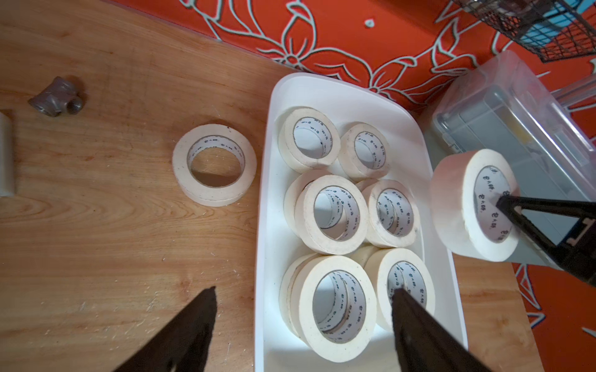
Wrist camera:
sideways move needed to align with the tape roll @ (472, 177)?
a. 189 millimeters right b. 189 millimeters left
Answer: a
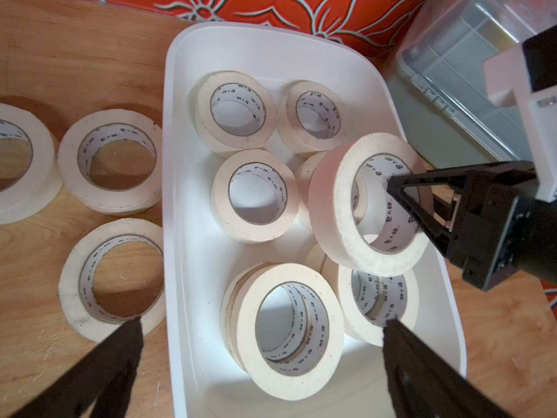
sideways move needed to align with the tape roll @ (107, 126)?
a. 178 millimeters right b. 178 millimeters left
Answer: b
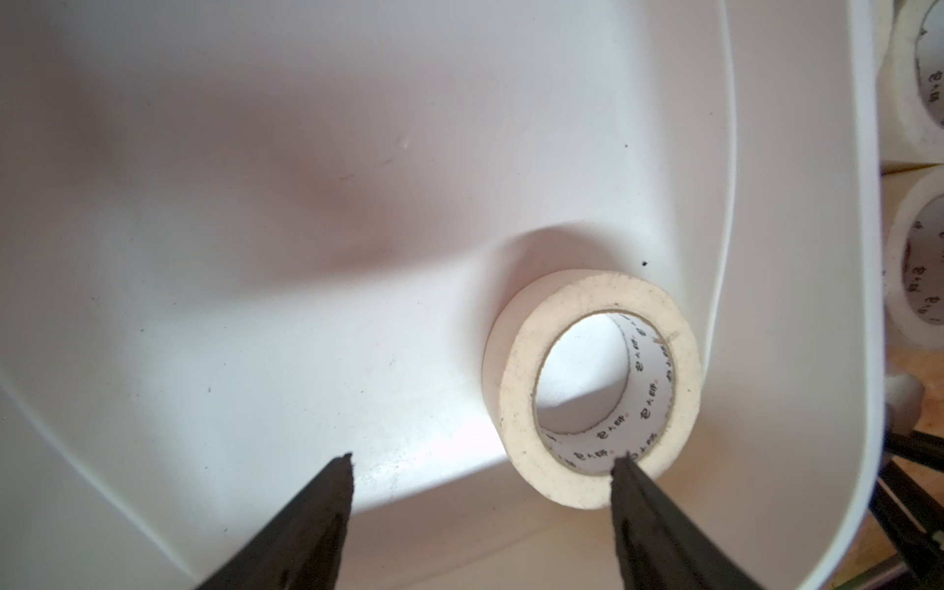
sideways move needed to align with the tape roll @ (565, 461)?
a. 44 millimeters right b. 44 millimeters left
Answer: a
